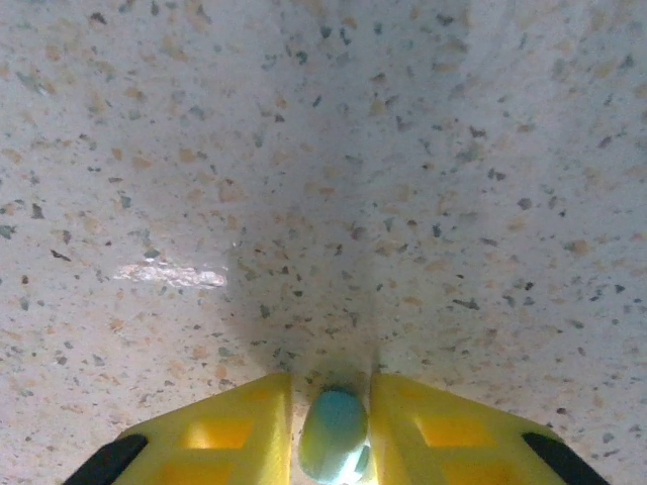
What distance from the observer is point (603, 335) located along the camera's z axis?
7.9cm

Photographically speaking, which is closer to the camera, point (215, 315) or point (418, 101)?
point (418, 101)

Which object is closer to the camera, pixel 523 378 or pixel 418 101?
pixel 418 101

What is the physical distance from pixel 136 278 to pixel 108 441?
56mm

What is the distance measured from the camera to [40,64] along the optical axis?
6.7 centimetres

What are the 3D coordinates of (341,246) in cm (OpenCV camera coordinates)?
(0.3, 0.0, 7.6)

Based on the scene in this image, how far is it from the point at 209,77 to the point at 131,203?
29 millimetres

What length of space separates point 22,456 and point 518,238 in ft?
0.475

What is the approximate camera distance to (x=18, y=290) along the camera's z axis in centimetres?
8.8

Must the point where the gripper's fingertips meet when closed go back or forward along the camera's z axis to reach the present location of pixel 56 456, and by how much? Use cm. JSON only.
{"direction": "forward", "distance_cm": 2.0}

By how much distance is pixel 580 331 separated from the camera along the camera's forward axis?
0.260 feet

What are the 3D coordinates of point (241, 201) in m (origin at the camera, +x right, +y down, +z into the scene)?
(-0.016, -0.008, 0.074)

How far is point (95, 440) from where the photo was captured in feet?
0.356

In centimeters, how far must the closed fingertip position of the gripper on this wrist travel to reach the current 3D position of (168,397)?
4.1

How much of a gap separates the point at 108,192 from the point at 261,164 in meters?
0.031

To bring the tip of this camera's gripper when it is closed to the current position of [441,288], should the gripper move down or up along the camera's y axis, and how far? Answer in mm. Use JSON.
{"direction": "up", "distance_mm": 26}

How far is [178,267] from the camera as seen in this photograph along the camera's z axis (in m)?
0.082

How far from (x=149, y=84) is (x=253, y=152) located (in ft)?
0.067

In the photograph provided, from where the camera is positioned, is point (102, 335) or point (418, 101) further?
point (102, 335)

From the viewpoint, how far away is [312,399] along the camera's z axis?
95 millimetres

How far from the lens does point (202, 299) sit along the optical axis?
3.33 inches

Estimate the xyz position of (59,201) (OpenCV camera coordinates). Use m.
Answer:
(-0.053, -0.009, 0.078)

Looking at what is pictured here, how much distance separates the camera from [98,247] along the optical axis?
8.1 cm

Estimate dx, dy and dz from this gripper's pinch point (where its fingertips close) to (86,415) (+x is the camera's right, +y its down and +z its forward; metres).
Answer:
(-0.065, 0.011, 0.011)
